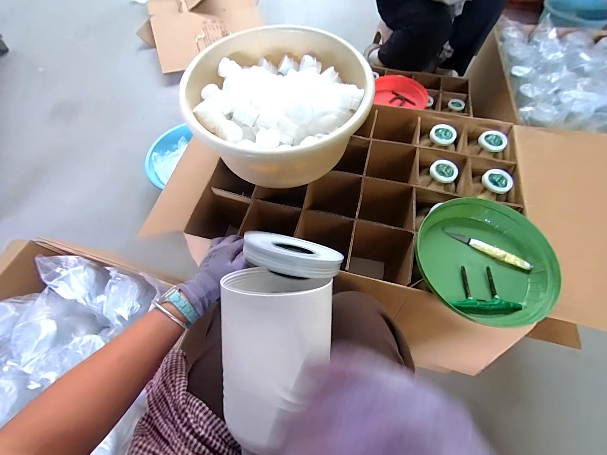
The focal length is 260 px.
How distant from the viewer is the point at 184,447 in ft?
1.041

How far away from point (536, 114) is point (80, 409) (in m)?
1.224

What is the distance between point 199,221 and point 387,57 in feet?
3.426

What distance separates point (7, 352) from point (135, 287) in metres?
0.304

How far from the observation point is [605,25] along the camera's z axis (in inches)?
49.94

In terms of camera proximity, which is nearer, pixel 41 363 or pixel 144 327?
pixel 144 327

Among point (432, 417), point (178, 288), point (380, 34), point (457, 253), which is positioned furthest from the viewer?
point (380, 34)

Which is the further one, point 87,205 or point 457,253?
point 87,205

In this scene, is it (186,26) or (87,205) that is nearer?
(87,205)

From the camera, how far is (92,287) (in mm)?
623

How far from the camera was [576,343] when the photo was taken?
586 mm

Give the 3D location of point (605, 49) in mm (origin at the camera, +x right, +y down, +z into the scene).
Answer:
(1108, -654, 948)

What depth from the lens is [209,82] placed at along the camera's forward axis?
53.5cm

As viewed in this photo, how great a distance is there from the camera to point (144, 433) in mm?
346

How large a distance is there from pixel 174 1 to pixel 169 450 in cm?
208.1

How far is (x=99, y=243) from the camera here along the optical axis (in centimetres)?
121.9

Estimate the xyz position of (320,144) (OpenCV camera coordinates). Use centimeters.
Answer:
(2.8, -14.0, 43.6)

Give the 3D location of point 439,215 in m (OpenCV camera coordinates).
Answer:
(0.258, -0.022, 0.491)

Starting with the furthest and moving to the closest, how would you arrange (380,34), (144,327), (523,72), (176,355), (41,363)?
1. (380,34)
2. (523,72)
3. (41,363)
4. (176,355)
5. (144,327)

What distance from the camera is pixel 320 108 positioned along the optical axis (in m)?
0.483

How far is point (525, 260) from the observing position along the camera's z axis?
0.464 m

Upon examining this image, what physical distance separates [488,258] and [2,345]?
1048 millimetres

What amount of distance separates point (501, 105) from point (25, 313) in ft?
4.879
